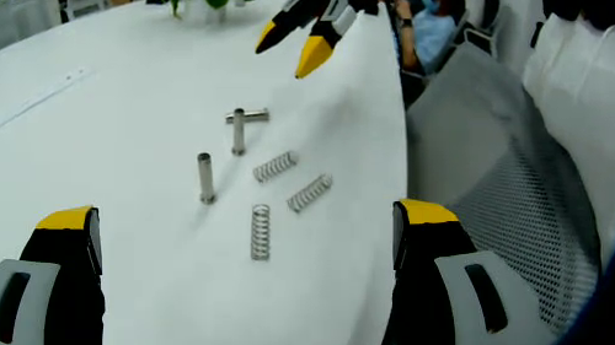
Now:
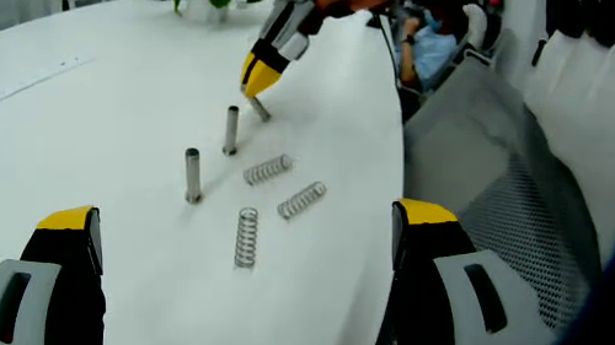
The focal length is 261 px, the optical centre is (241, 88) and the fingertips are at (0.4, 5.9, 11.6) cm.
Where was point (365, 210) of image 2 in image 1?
[372, 199]
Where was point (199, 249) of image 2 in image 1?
[216, 247]
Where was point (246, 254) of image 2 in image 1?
[261, 248]
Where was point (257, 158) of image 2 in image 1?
[266, 156]
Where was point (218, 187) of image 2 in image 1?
[230, 186]
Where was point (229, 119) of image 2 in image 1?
[236, 121]
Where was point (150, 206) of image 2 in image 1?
[166, 210]
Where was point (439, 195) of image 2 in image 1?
[444, 177]
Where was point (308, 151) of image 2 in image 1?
[314, 145]
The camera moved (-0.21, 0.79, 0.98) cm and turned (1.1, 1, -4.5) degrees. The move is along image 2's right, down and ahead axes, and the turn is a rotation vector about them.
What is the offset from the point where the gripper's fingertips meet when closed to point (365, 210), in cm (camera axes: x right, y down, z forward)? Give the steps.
In image 1: (372, 199)
Lens distortion: too large to triangulate
Estimated depth: about 22.6 cm
Right of the camera: about 12.8 cm
Down from the camera: about 12.7 cm
From the fingertips = (right, down, depth) - fingertips = (12.8, 12.7, 22.6) - (0.4, 5.9, 11.6) = (12.4, 6.8, 11.0) cm
Between the fingers? no
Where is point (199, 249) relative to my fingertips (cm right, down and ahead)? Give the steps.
In image 1: (216, 247)
Lens distortion: too large to triangulate
Estimated depth: about 18.1 cm
Right of the camera: about -3.4 cm
Down from the camera: about 13.2 cm
From the fingertips = (right, down, depth) - fingertips = (-3.4, 13.2, 18.1) - (0.4, 5.9, 11.6) = (-3.8, 7.3, 6.5) cm
Between the fingers? no
